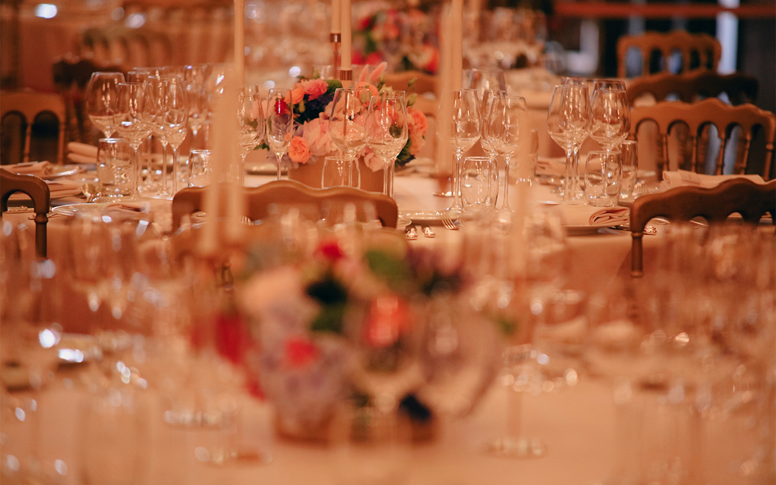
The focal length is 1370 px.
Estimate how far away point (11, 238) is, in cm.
182.6
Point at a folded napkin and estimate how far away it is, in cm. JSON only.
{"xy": [701, 179], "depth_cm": 272.8}
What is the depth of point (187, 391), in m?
1.659
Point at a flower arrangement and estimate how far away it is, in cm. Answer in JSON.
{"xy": [317, 119], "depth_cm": 264.7}
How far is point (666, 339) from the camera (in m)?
1.676
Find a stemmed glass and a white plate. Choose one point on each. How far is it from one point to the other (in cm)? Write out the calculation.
Stemmed glass: at (462, 136), depth ≈ 263.4 cm
White plate: at (102, 208), depth ≈ 250.6 cm
Gap in the image plane ≈ 68.3 cm
Depth gap = 263.4 - 250.6 = 12.8 cm
Total distance = √(gap in the image plane² + depth gap²) = √(68.3² + 12.8²) = 69.5 cm
